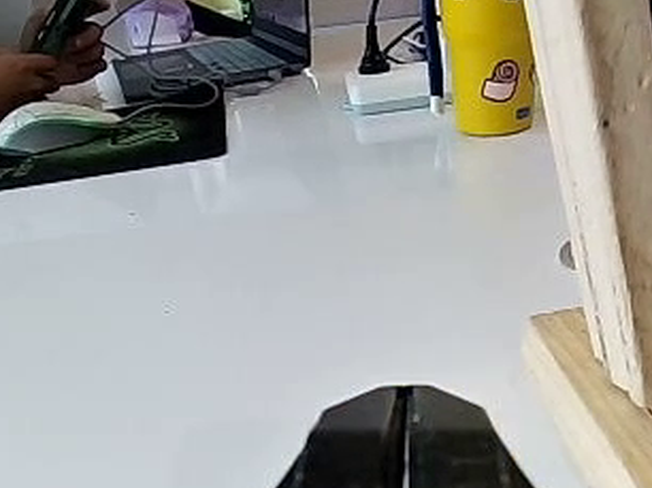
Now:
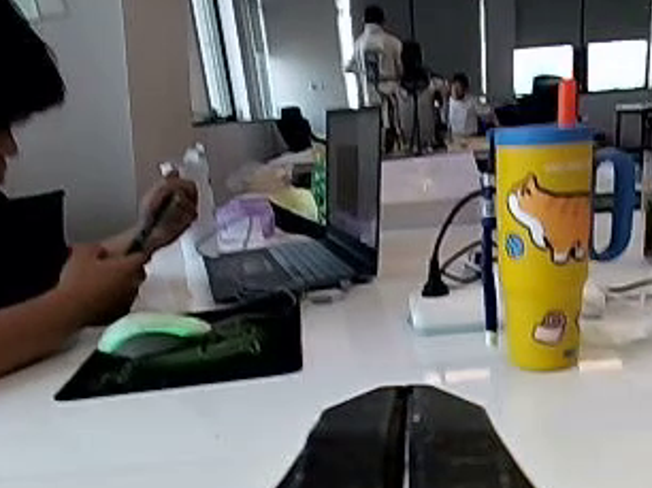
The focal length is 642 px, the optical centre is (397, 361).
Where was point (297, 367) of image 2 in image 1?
[221, 152]
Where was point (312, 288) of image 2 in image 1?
[238, 82]
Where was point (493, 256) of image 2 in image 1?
[436, 6]
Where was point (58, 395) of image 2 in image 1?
out of view
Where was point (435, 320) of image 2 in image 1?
[375, 97]
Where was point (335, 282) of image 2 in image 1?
[263, 73]
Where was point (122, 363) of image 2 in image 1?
[21, 159]
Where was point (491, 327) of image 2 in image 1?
[436, 92]
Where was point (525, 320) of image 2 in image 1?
[473, 76]
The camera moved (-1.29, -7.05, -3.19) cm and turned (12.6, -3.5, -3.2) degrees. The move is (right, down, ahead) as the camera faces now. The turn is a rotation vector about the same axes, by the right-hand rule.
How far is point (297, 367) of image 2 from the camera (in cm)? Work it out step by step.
Match in image 1: (221, 152)
Lens distortion: small
Corrected for the turn = (221, 152) rotated by (-12.6, 3.5, 3.2) degrees = (277, 294)
Disparity in y = 294 - 367 = -73 px
Pixels from centre = 294 - 361 = -67 px
Depth = (focal length · move down - pixels from centre · move ahead) / disparity = (642 · (-7.05) - (-67) · (-3.19)) / (-73) = (-4526.1 - 213.73) / (-73) = -4739.83 / (-73) = 64.9 cm
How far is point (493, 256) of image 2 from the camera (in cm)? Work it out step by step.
Match in image 1: (436, 6)
Lens distortion: small
Corrected for the turn = (436, 6) rotated by (-12.6, 3.5, 3.2) degrees = (485, 175)
Disparity in y = 175 - 256 = -81 px
Pixels from centre = 175 - 361 = -186 px
Depth = (focal length · move down - pixels from centre · move ahead) / disparity = (642 · (-7.05) - (-186) · (-3.19)) / (-81) = (-4526.1 - 593.34) / (-81) = -5119.44 / (-81) = 63.2 cm
